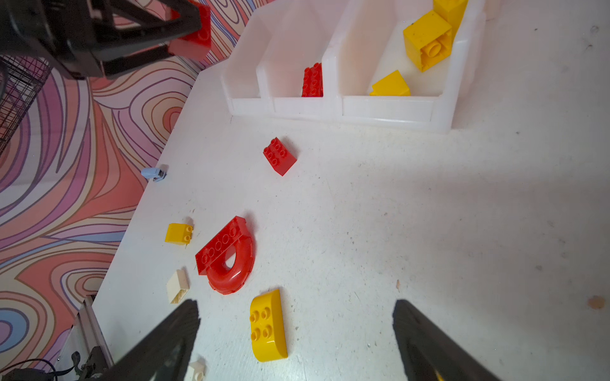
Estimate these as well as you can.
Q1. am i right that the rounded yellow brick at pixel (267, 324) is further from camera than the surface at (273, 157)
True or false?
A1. false

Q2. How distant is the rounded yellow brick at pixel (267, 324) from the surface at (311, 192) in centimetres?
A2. 15.2 cm

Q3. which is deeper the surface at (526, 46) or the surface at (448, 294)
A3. the surface at (526, 46)

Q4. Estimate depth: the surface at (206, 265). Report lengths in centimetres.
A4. 32.2 cm

